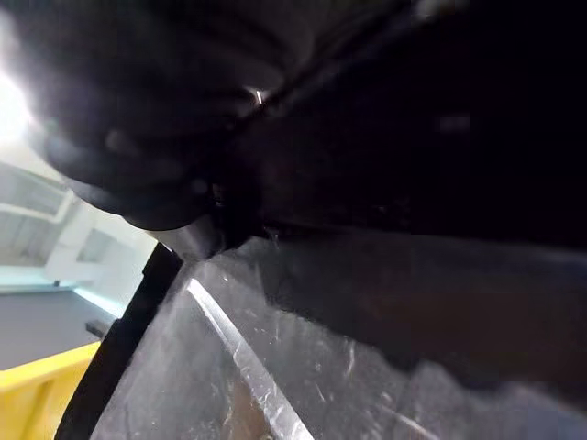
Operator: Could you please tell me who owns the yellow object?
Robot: I'm sorry, but the photo can't tell me who owns it.
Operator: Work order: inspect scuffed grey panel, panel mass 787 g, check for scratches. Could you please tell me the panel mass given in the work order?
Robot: The panel mass given in the work order is 787 g.
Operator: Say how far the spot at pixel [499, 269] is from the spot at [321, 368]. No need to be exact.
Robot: Roughly 5 centimeters
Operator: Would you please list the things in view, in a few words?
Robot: Dark gripper parts, scuffed grey surface, yellow object, bright light.
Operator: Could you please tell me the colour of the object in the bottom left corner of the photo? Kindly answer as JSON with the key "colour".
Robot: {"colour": "yellow"}
